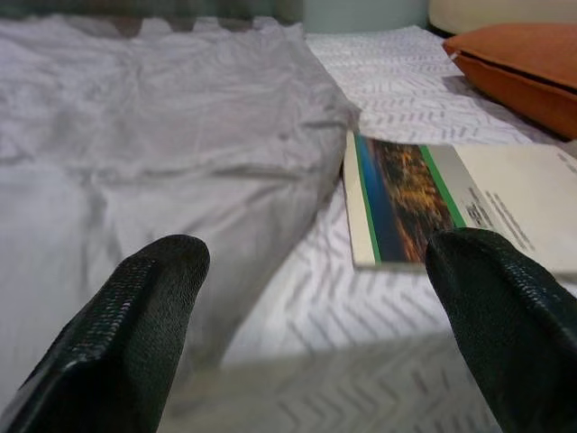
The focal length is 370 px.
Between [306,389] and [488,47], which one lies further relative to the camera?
[488,47]

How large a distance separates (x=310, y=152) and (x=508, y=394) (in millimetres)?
283

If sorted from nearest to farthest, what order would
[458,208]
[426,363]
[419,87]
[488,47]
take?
[426,363] < [458,208] < [488,47] < [419,87]

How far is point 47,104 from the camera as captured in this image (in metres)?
0.50

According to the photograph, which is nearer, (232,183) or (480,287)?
(480,287)

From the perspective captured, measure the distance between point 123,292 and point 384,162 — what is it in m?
0.37

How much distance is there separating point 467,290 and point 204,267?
0.07 metres

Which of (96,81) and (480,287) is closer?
(480,287)

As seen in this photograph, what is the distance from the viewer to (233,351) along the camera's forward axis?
0.24 meters

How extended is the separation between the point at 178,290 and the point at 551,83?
0.51 meters

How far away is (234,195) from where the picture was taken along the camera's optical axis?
0.28 meters

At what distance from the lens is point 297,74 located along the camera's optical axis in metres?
0.61

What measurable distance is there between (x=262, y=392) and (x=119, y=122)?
37.3cm

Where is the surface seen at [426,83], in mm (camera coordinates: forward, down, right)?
(651, -241, 248)

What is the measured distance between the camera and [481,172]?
15.34 inches

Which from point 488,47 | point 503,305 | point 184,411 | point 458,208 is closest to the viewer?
point 503,305

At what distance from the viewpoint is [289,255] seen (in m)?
0.29

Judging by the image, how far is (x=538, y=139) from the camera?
0.46m

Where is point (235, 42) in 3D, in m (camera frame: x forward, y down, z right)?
(0.789, -0.380, -0.118)

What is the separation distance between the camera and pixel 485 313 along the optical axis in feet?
0.24

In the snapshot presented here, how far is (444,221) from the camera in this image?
328 mm

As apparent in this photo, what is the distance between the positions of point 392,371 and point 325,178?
6.64 inches

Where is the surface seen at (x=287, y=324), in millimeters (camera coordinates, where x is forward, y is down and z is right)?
(252, 75, -2)
